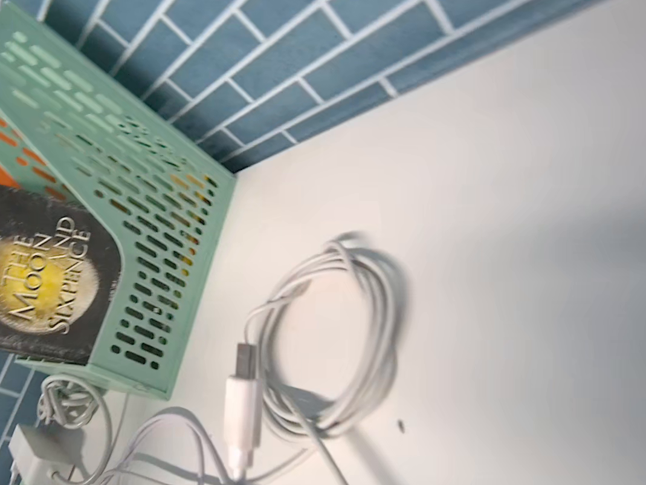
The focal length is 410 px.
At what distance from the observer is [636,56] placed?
266mm

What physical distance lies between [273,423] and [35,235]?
10.94 inches

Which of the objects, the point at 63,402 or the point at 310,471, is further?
the point at 63,402

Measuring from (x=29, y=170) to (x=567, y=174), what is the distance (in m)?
0.435

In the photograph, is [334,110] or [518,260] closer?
[518,260]

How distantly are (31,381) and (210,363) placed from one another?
1.369 ft

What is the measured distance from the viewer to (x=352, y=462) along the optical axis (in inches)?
9.34

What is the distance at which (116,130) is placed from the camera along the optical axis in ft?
1.215

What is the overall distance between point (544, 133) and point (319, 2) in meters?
0.183

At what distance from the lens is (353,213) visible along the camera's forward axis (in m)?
0.339

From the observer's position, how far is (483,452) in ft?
0.674

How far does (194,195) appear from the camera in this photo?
43.1cm

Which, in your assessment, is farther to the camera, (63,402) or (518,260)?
(63,402)

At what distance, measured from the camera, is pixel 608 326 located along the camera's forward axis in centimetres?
20.6

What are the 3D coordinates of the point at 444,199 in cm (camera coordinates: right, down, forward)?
(7.4, -2.5, 29.3)

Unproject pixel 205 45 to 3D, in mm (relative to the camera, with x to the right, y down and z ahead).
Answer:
(-112, -172, 377)

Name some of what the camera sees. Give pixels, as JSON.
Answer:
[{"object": "charging cable", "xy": [238, 458]}, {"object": "plug", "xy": [240, 404]}]

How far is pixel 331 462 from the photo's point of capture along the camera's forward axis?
230 millimetres
